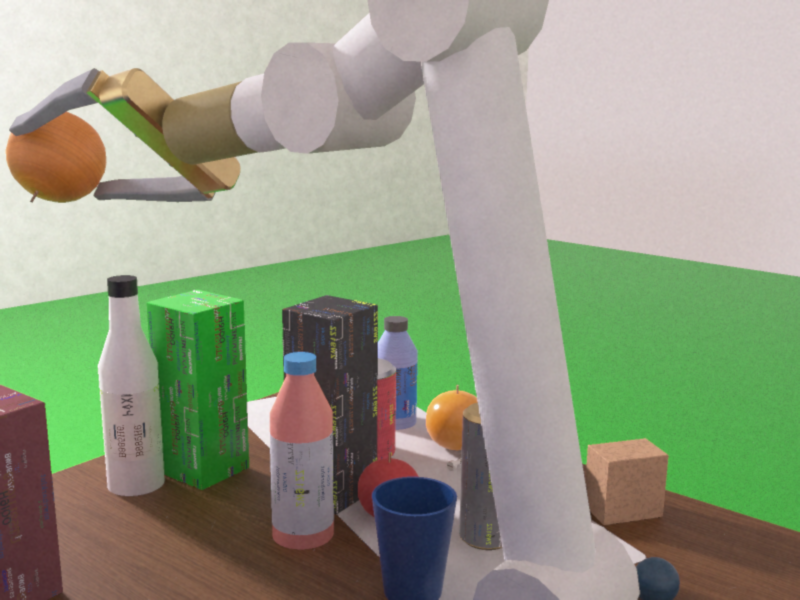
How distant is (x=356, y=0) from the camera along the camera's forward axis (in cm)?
519.4

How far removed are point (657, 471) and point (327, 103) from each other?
0.577 metres

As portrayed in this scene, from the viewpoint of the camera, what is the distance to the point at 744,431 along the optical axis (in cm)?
286.3

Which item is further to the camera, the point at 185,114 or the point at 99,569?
the point at 99,569

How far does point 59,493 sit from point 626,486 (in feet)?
1.951

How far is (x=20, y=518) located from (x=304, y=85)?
17.88 inches

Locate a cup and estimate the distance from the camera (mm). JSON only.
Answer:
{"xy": [413, 535], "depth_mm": 741}

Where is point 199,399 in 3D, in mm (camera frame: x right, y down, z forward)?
(-211, 105, 949)

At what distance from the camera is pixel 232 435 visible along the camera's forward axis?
0.998 meters

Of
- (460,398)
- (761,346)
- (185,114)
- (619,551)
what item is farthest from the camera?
(761,346)

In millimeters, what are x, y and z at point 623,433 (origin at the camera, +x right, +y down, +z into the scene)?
(704, 420, 2837)

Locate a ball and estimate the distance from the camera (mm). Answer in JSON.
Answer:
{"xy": [657, 579], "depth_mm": 758}

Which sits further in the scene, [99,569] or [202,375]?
[202,375]

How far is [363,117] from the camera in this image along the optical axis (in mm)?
524

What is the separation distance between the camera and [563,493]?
0.463 meters

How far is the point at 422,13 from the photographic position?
17.04 inches

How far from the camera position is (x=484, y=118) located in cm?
44.1

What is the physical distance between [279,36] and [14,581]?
448.0cm

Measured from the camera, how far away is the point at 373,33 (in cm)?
47.8
